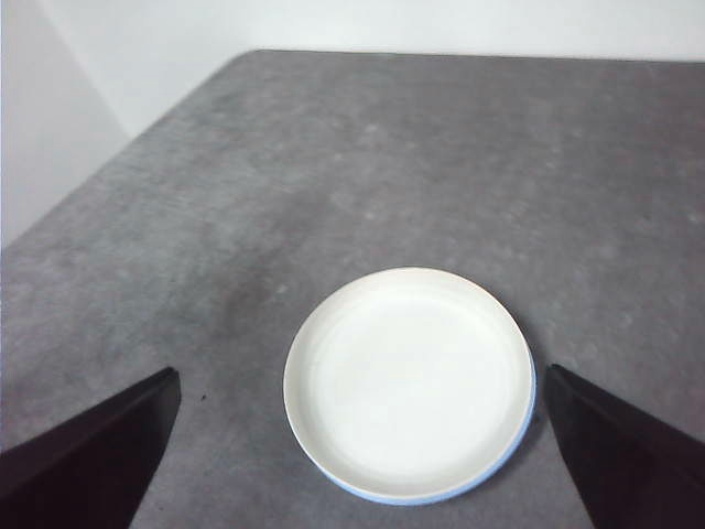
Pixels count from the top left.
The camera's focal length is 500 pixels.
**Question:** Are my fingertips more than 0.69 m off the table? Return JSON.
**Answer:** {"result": false}

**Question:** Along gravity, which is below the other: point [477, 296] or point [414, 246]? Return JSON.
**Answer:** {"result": "point [414, 246]"}

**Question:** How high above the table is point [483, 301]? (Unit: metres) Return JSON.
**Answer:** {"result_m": 0.02}

